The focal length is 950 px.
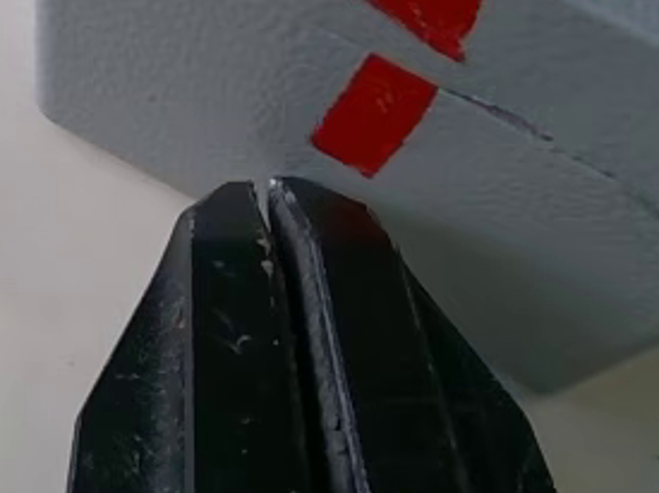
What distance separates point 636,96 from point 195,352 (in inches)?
1.44

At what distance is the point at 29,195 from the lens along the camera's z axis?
107 millimetres

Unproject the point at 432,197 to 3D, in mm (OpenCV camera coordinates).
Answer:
(9, -5, 90)

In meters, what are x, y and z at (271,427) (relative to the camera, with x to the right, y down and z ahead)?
(-0.004, 0.012, 0.063)

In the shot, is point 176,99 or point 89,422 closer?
point 89,422

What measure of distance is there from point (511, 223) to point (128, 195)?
4.5 cm

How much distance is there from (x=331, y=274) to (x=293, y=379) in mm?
13

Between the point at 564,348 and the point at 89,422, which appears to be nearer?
the point at 89,422

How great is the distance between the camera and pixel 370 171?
90 mm

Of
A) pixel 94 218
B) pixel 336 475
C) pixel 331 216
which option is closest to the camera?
pixel 336 475

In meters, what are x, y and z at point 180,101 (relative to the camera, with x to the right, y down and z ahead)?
(-0.015, -0.014, 0.093)

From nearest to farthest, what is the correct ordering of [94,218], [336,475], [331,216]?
1. [336,475]
2. [331,216]
3. [94,218]

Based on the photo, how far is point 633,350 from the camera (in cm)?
9.7

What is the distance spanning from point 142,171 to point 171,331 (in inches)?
1.64

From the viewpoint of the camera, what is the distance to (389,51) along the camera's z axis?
0.249 feet

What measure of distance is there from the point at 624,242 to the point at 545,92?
0.058 ft

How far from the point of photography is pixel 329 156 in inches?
3.57

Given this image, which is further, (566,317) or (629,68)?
(566,317)

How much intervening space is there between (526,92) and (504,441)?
0.026m

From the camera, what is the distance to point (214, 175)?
104 millimetres

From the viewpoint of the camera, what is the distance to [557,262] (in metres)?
0.090

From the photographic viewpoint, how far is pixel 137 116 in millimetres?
100

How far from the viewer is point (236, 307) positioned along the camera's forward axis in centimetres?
7.4
